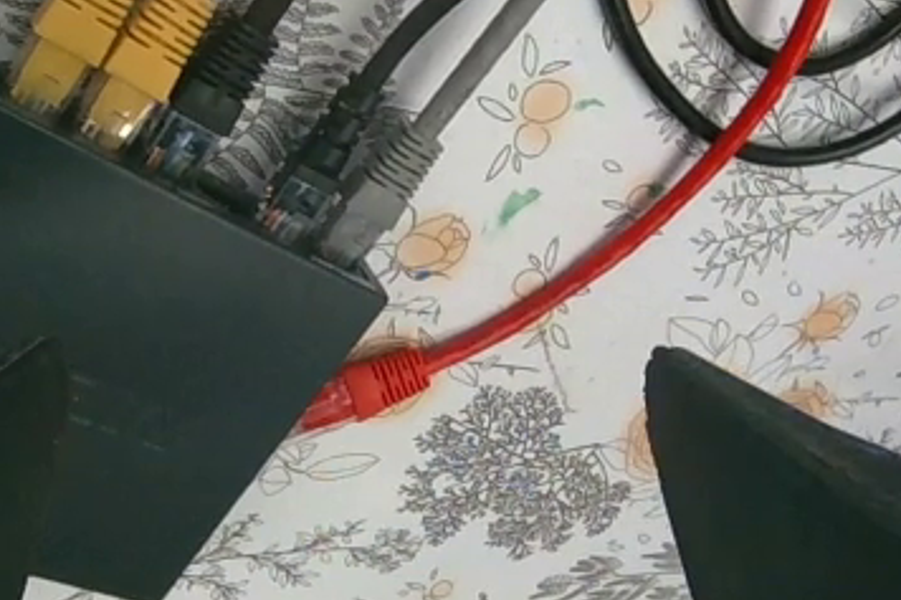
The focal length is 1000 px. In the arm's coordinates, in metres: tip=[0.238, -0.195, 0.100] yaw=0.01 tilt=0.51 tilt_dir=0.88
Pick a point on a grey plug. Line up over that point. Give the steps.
Grey plug: at (385, 168)
Going straight down, the gripper lands at: (233, 169)
Gap right in the image ≈ 0.029 m
Gap up in the image ≈ 0.002 m
Image right, in the arm's axes = (cos(yaw), sin(yaw)) = (cos(0.01), sin(0.01)) = (1.000, 0.010)
Image up, in the arm's axes = (-sin(yaw), cos(yaw)) = (-0.010, 1.000)
Move = gap right * image right + gap up * image up = 0.029 * (1.000, 0.010) + 0.002 * (-0.010, 1.000) = (0.029, 0.002) m
New position = tip + move = (0.238, -0.195) + (0.029, 0.002) = (0.267, -0.193) m
Distance to move = sqrt(0.029^2 + 0.002^2) = 0.029 m
Lined up before the move (within 0.02 m)? 0.029 >= 0.02, so no
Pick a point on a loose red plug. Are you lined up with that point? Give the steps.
Loose red plug: at (380, 381)
Going straight down, the gripper lands at: (233, 169)
Gap right in the image ≈ 0.032 m
Gap up in the image ≈ -0.060 m
Image right, in the arm's axes = (cos(yaw), sin(yaw)) = (cos(0.01), sin(0.01)) = (1.000, 0.010)
Image up, in the arm's axes = (-sin(yaw), cos(yaw)) = (-0.010, 1.000)
Move = gap right * image right + gap up * image up = 0.032 * (1.000, 0.010) + (-0.060) * (-0.010, 1.000) = (0.033, -0.060) m
New position = tip + move = (0.238, -0.195) + (0.033, -0.060) = (0.271, -0.255) m
Distance to move = sqrt(0.033^2 + (-0.060)^2) = 0.068 m
Lined up (within 0.02 m)? 0.068 >= 0.02, so no
